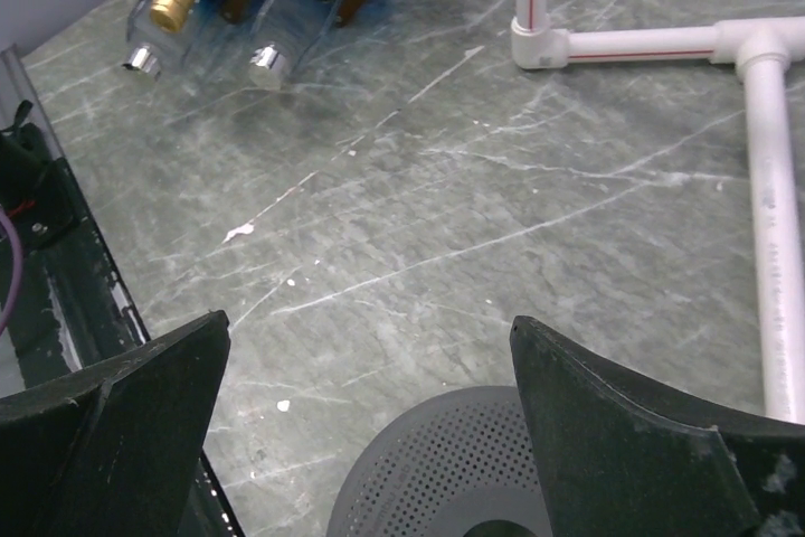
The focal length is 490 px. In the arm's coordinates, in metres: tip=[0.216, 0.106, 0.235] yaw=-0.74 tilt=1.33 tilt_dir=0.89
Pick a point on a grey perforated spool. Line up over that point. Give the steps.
Grey perforated spool: at (444, 474)
Going straight down, the gripper lands at: (438, 412)
Error right in the picture ~ 0.002 m
Error up in the picture ~ -0.035 m
Picture right, in the arm's axes = (cos(yaw), sin(yaw)) = (cos(-0.74), sin(-0.74)) = (0.738, -0.674)
Picture up, in the arm's axes = (-sin(yaw), cos(yaw)) = (0.674, 0.738)
Move = error right * picture right + error up * picture up = 0.002 * (0.738, -0.674) + (-0.035) * (0.674, 0.738) = (-0.022, -0.027) m
Goal = tip + move = (0.216, 0.106) + (-0.022, -0.027) = (0.194, 0.079) m
Distance to move = sqrt((-0.022)**2 + (-0.027)**2) = 0.035 m
Lined up before the move (within 0.02 m)? 0.035 >= 0.02, so no
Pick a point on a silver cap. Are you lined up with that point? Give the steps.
Silver cap: at (270, 66)
Going straight down, the gripper lands at: (438, 412)
Error right in the picture ~ -0.136 m
Error up in the picture ~ 0.304 m
Picture right, in the arm's axes = (cos(yaw), sin(yaw)) = (cos(-0.74), sin(-0.74)) = (0.738, -0.674)
Picture up, in the arm's axes = (-sin(yaw), cos(yaw)) = (0.674, 0.738)
Move = error right * picture right + error up * picture up = -0.136 * (0.738, -0.674) + 0.304 * (0.674, 0.738) = (0.105, 0.316) m
Goal = tip + move = (0.216, 0.106) + (0.105, 0.316) = (0.321, 0.422) m
Distance to move = sqrt(0.105**2 + 0.316**2) = 0.333 m
Lined up (within 0.02 m)? 0.333 >= 0.02, so no
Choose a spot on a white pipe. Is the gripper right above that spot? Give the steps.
White pipe: at (789, 388)
Going straight down, the gripper lands at: (438, 412)
Error right in the picture ~ 0.209 m
Error up in the picture ~ 0.012 m
Picture right, in the arm's axes = (cos(yaw), sin(yaw)) = (cos(-0.74), sin(-0.74)) = (0.738, -0.674)
Picture up, in the arm's axes = (-sin(yaw), cos(yaw)) = (0.674, 0.738)
Move = error right * picture right + error up * picture up = 0.209 * (0.738, -0.674) + 0.012 * (0.674, 0.738) = (0.162, -0.132) m
Goal = tip + move = (0.216, 0.106) + (0.162, -0.132) = (0.378, -0.026) m
Distance to move = sqrt(0.162**2 + (-0.132)**2) = 0.209 m
Lined up (within 0.02 m)? 0.209 >= 0.02, so no
